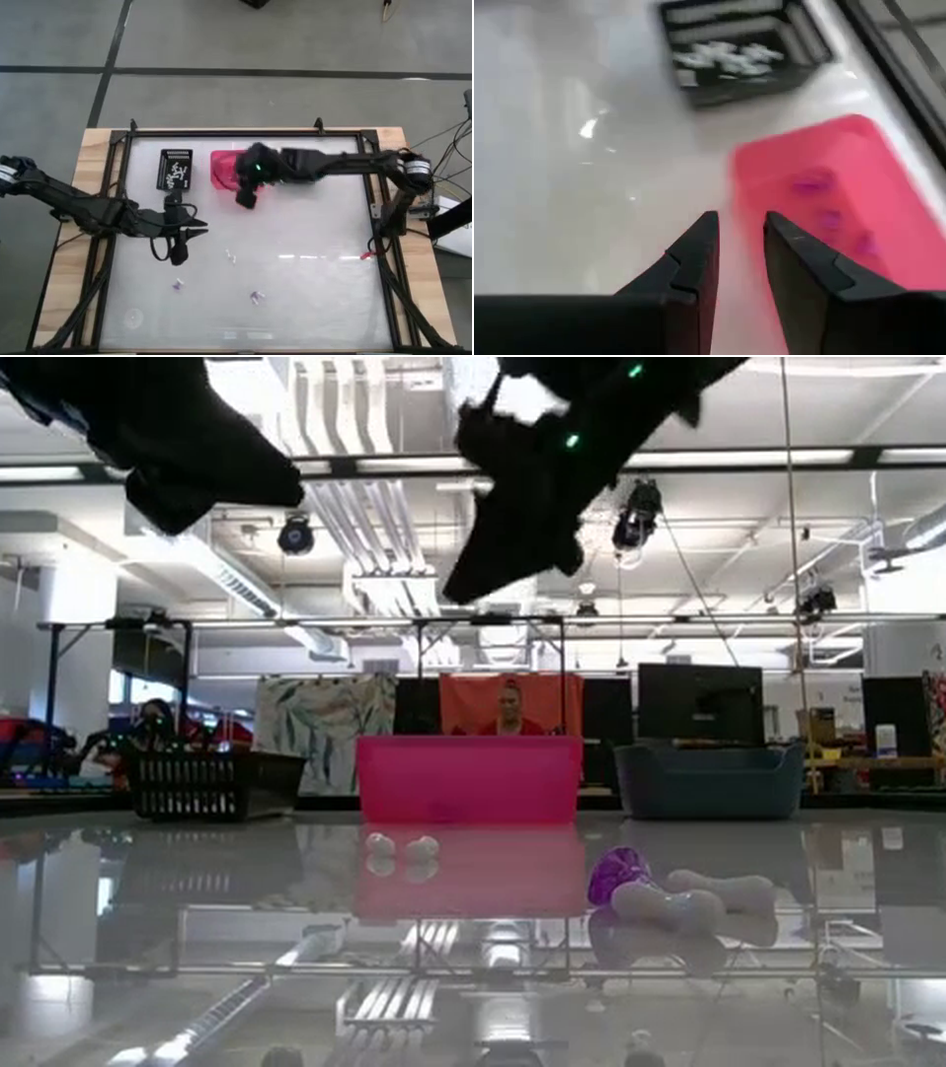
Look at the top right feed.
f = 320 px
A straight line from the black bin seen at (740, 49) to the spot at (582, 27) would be 17.9 cm long.
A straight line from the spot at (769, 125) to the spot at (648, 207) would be 14.3 cm long.
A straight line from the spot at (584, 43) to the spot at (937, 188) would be 39.3 cm long.
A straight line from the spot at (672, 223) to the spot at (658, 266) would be 20.6 cm long.
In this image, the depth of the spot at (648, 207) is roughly 27.9 cm.
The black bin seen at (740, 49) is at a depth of 34.9 cm.
